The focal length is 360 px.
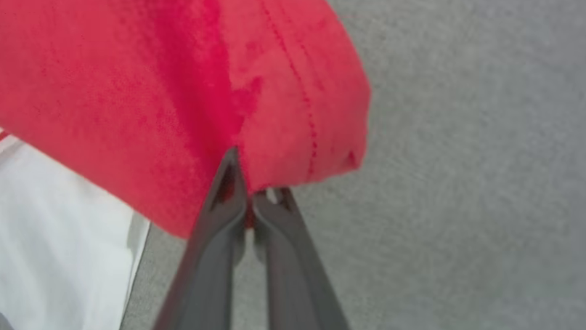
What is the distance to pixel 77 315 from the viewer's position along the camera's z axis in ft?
0.528

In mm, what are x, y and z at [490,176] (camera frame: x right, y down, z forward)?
(86, 4, 169)

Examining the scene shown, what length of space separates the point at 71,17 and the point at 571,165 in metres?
0.227

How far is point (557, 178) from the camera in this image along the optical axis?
0.173m

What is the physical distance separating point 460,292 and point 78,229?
179mm

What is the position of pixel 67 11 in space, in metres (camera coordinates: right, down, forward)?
(-0.093, -0.063, 0.130)

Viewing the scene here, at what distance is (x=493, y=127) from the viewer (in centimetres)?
16.6

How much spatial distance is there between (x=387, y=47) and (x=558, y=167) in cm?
9.4

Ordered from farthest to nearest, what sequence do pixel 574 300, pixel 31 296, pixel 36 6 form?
1. pixel 574 300
2. pixel 31 296
3. pixel 36 6

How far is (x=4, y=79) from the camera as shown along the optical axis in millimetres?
136

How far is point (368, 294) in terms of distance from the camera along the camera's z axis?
0.565ft

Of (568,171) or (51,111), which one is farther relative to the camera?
(568,171)

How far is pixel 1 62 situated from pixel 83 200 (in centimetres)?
7.1

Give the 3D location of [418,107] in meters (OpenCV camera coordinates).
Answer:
(0.054, -0.026, 0.161)

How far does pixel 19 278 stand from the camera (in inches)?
6.20

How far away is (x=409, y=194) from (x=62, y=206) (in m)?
0.159

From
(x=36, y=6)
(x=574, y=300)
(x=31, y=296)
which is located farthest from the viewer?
(x=574, y=300)

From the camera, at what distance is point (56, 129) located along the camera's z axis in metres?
0.141

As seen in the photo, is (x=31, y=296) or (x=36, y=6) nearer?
(x=36, y=6)

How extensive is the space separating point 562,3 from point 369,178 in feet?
0.375

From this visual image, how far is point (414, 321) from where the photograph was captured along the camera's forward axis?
17.6cm

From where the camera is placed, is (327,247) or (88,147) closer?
(88,147)

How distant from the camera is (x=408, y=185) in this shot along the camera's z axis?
16.6 centimetres
